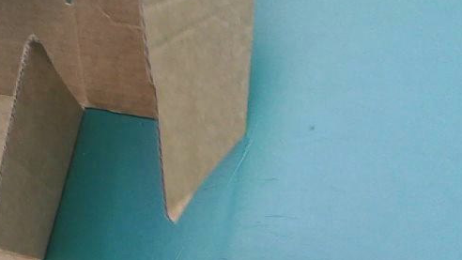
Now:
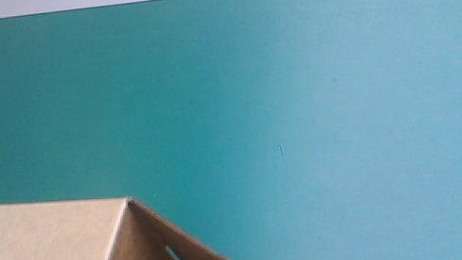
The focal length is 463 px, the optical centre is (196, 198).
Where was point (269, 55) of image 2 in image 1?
out of view
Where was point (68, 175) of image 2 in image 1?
out of view
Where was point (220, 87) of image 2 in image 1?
out of view
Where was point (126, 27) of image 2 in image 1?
out of view
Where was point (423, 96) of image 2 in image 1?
out of view
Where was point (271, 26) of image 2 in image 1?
out of view
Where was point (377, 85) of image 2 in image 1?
out of view
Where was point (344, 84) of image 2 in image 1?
out of view
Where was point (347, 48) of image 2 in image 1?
out of view
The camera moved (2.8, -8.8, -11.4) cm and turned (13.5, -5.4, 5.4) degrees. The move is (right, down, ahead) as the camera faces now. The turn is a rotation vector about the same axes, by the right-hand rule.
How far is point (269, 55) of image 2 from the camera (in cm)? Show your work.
In image 1: out of view, so can't triangulate
Depth ≈ 49.8 cm
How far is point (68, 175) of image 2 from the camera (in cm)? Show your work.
In image 1: out of view, so can't triangulate
Depth ≈ 50.3 cm
